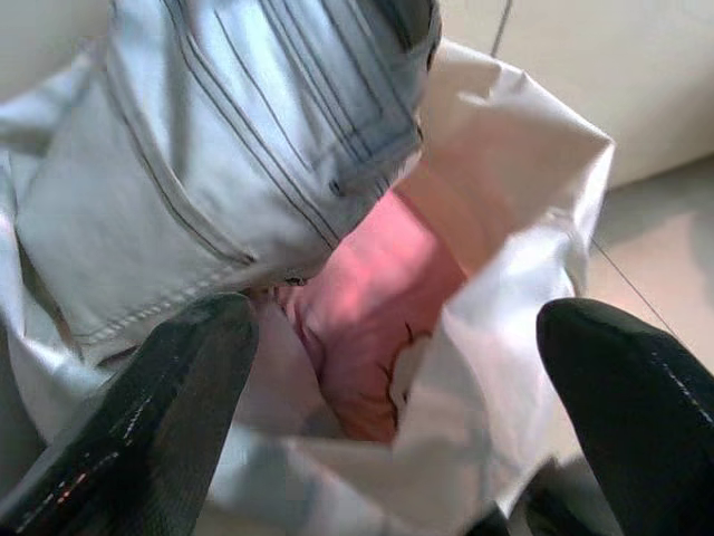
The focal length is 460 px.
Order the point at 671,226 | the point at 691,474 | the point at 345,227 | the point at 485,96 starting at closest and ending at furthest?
the point at 691,474 → the point at 345,227 → the point at 485,96 → the point at 671,226

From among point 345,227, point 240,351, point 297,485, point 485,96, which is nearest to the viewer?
point 240,351

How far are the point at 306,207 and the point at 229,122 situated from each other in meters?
0.05

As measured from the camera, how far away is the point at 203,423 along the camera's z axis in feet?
0.24

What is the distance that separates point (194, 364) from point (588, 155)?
13.16 inches

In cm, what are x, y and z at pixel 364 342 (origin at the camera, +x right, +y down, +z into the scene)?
(0.2, 6.6, 41.0)

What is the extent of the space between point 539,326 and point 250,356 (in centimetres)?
6.7

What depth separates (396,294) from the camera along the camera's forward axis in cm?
42.9

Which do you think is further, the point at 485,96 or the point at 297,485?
the point at 485,96

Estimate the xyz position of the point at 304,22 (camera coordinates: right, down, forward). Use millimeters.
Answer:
(-26, -109, 197)

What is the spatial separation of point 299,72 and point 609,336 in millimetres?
179

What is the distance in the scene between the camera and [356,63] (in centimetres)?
20.5

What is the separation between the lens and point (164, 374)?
0.07 m

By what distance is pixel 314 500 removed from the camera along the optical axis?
17.9cm

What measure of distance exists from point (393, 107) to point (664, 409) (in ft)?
0.60

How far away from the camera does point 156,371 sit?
0.215 ft

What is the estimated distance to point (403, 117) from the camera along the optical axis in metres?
0.22

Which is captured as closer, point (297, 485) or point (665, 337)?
point (665, 337)

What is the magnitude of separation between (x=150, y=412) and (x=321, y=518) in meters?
0.14

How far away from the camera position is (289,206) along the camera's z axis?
225mm

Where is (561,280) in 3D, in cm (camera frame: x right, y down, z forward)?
(11.6, 0.7, 25.9)

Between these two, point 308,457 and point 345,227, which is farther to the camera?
point 345,227

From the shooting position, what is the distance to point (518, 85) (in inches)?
13.77
